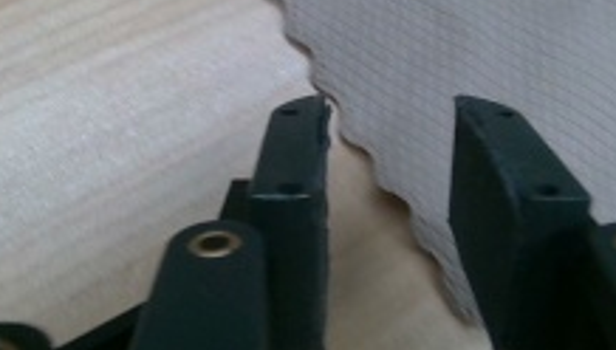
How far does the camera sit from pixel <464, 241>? 95 mm
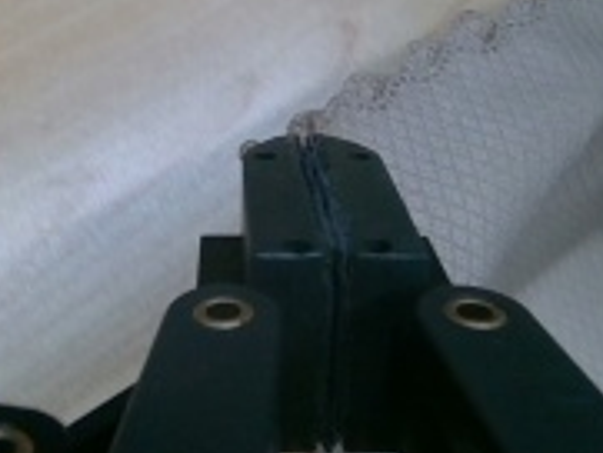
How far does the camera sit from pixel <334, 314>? 85 mm
